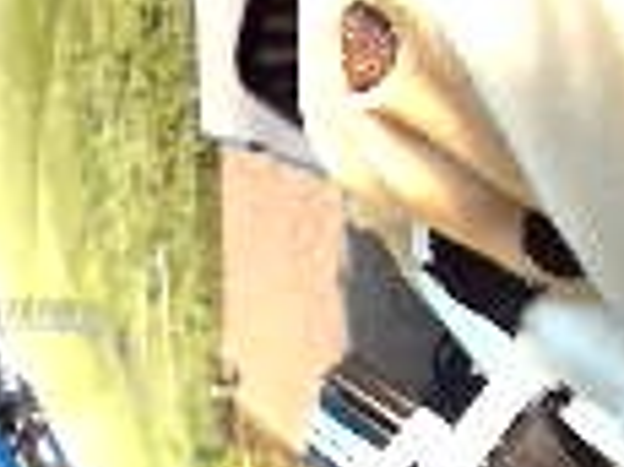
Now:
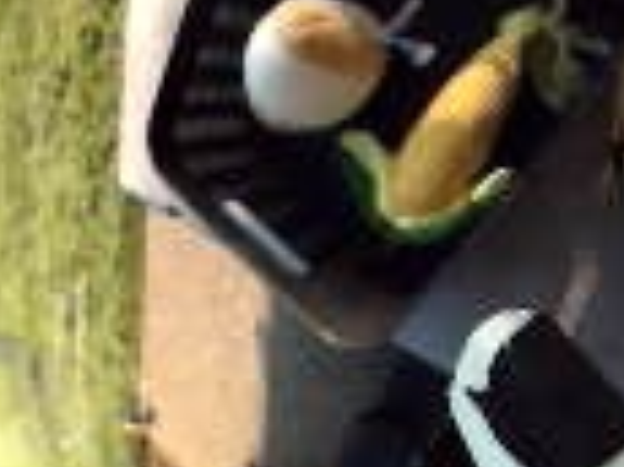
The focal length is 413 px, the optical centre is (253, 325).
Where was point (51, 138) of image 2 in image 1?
[120, 119]
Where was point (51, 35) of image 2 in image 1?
[107, 21]
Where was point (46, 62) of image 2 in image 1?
[105, 48]
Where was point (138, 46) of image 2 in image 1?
[208, 1]
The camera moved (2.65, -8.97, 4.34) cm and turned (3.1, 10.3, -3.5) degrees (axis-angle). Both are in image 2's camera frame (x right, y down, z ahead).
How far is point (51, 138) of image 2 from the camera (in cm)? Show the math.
Match in image 1: (120, 119)
Lens distortion: too large to triangulate
Depth by eye: about 178.6 cm
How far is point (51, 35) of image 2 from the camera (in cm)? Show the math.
Match in image 1: (107, 21)
Lens distortion: too large to triangulate
Depth by eye: about 151.4 cm
